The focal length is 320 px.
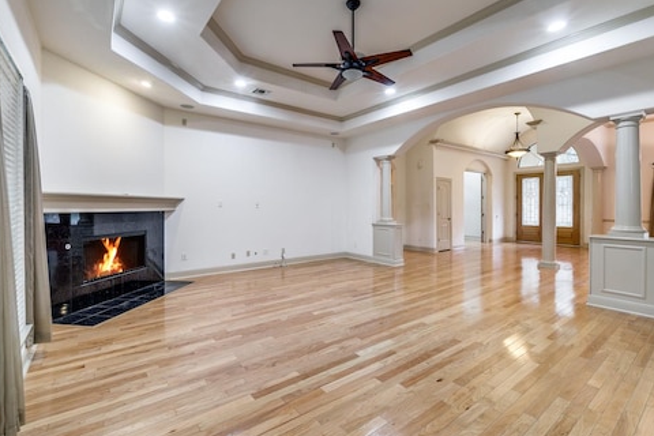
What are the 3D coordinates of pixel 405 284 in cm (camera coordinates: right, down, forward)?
(127, 106, 520)

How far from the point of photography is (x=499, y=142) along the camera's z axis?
33.8ft

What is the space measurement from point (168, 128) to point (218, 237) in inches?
82.4

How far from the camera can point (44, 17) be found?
297cm

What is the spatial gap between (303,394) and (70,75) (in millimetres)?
4390

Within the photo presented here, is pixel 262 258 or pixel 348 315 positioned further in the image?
pixel 262 258

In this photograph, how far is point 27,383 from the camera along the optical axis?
2.37 metres

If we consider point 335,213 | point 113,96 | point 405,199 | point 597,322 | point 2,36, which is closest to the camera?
point 2,36

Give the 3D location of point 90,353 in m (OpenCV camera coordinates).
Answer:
(-2.03, 1.16, 2.84)

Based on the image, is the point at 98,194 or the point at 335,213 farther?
the point at 335,213

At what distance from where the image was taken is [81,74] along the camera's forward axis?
156 inches

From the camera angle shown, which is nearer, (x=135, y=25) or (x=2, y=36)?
(x=2, y=36)

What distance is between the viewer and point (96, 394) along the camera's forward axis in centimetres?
224

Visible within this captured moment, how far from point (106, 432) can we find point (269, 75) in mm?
4738

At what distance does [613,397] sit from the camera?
2.14 metres

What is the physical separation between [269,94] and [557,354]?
17.3 ft

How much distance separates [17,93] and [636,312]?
6.45 m

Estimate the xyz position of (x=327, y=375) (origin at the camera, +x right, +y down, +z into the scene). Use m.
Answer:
(0.01, 1.18, 2.44)

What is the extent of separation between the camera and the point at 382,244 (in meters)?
6.95

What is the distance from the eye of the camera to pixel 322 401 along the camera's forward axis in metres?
2.13

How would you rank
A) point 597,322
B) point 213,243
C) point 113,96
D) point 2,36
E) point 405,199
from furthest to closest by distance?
1. point 405,199
2. point 213,243
3. point 113,96
4. point 597,322
5. point 2,36

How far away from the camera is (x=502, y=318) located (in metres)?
3.59

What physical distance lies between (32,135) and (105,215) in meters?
1.90
